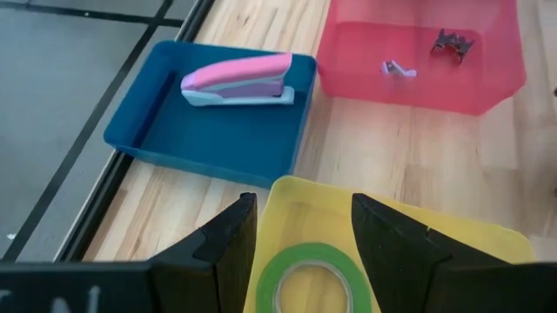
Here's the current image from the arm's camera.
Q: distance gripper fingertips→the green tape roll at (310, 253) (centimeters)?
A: approximately 22.5 cm
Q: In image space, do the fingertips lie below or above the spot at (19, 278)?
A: above
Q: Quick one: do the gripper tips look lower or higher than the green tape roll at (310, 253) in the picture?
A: higher
